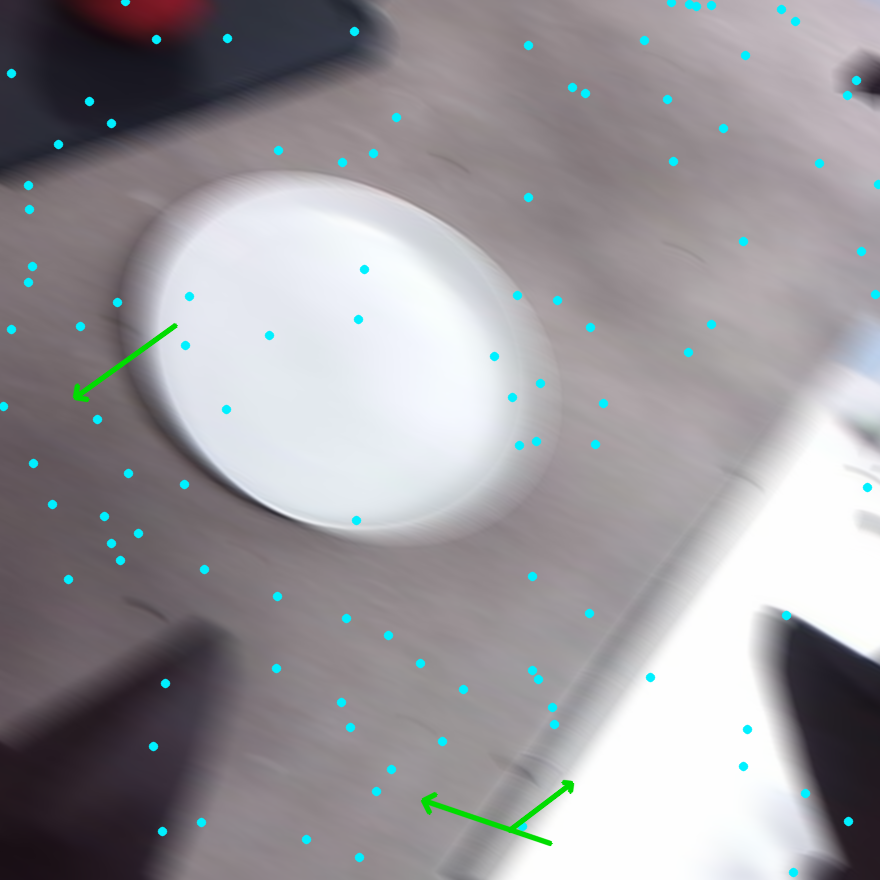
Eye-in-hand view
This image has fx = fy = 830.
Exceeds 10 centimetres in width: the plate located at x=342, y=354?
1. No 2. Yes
2.
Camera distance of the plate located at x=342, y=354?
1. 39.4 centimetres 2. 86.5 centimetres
1.
